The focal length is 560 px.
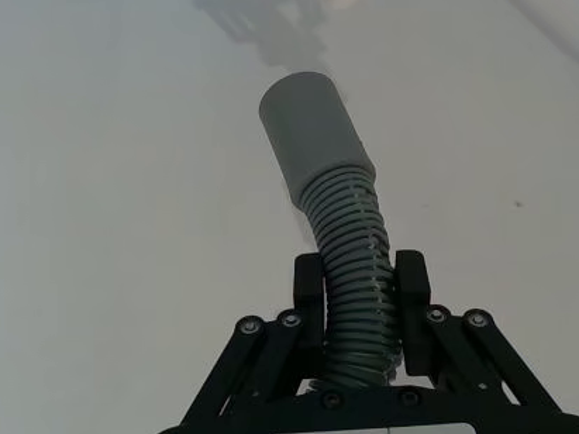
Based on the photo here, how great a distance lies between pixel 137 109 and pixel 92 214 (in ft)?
0.27

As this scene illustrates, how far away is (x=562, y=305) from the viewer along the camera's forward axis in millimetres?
297

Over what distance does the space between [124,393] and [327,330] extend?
0.13 metres

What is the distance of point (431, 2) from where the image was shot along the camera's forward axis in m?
0.44

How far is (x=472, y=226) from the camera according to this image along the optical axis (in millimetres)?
322

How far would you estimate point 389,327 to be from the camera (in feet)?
0.51

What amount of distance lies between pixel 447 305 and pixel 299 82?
6.43 inches

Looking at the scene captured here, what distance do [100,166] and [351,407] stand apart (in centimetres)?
25.4

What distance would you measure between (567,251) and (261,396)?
0.26 m

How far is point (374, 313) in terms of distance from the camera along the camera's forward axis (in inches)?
6.11

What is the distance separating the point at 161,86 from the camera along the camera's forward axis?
0.37 meters

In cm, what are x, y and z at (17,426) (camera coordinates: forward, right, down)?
(24.0, -11.3, 8.7)

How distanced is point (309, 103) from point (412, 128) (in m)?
0.20

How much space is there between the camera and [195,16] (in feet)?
1.34

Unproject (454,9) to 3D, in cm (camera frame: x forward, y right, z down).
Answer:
(43.6, 13.3, -16.9)

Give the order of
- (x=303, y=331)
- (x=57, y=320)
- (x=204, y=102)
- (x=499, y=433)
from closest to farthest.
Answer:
(x=499, y=433)
(x=303, y=331)
(x=57, y=320)
(x=204, y=102)

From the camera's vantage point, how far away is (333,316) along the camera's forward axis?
6.22 inches

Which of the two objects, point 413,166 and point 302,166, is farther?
point 413,166

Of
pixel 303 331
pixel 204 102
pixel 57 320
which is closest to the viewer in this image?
pixel 303 331

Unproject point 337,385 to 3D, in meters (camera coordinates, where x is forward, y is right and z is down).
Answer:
(0.151, 0.013, 0.046)

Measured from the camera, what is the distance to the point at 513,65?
0.40 m

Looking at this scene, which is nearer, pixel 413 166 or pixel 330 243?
pixel 330 243
